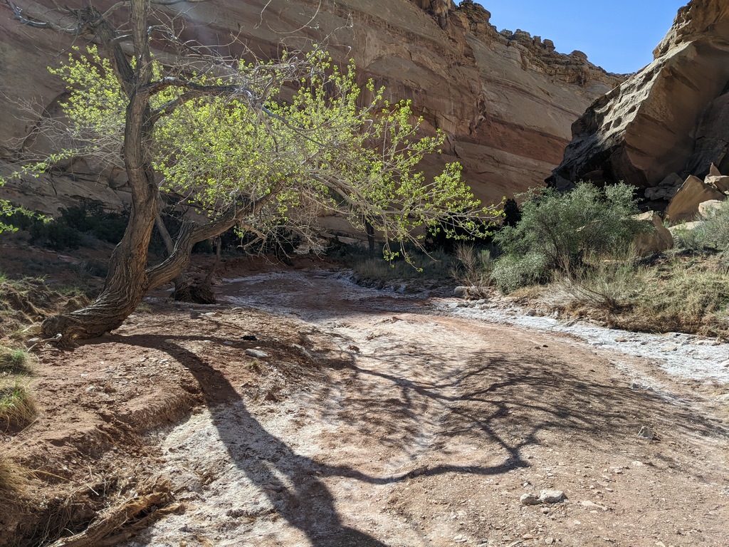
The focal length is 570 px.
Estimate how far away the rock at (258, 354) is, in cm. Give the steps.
Endpoints: (245, 351), (268, 356)
True size ≈ 29.9 cm
Size in the image = √((268 − 245)² + (356 − 351)²) = 24 px
Distance = focal length × true size ÷ size in the image = 570 × 29.9 ÷ 24 = 710.1 cm
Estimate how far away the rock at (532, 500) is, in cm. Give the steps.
Endpoints: (519, 501), (540, 499)
True size ≈ 13.7 cm
Size in the image = √((540 − 519)² + (501 − 499)²) = 21 px
Distance = focal length × true size ÷ size in the image = 570 × 13.7 ÷ 21 = 371.9 cm
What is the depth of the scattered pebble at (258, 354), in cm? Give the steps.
Endpoints: (244, 351), (268, 356)
True size ≈ 30.3 cm
Size in the image = √((268 − 244)² + (356 − 351)²) = 25 px
Distance = focal length × true size ÷ size in the image = 570 × 30.3 ÷ 25 = 690.8 cm
